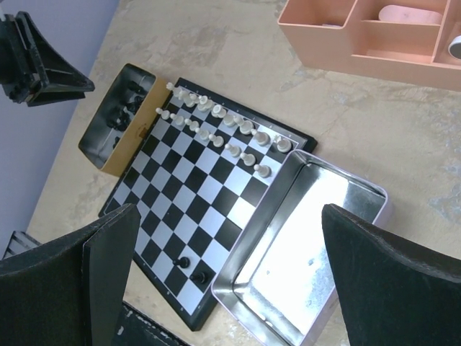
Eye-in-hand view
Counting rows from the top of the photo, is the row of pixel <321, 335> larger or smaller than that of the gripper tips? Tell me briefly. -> The row number is larger for pixel <321, 335>.
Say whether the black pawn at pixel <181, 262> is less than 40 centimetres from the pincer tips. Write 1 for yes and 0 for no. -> 1
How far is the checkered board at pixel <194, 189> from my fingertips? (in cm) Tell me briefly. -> Looks like 30.5 centimetres.
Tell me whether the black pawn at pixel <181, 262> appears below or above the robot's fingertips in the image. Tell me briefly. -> In the image, the black pawn at pixel <181, 262> is below the robot's fingertips.
